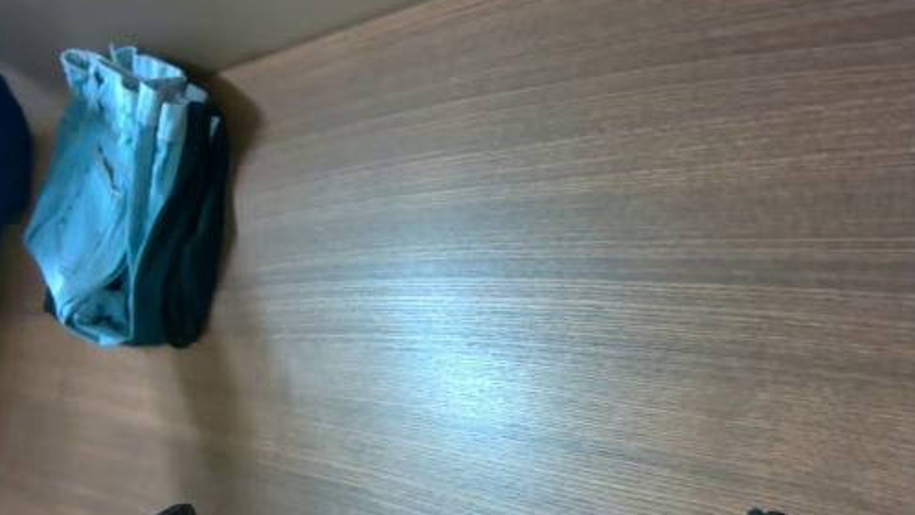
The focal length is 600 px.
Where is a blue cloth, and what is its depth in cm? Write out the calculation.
Position in the image: (120, 127)
Edges: (59, 319), (141, 54)
Size in pixels = √((141 - 59)² + (319 - 54)²) = 277 px
Real size ≈ 27.3 cm
Distance from the camera = focal length · real size / size in pixels = 600 · 27.3 / 277 = 59.1 cm
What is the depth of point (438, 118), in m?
0.444
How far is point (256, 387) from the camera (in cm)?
50.2
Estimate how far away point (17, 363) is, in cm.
77.2
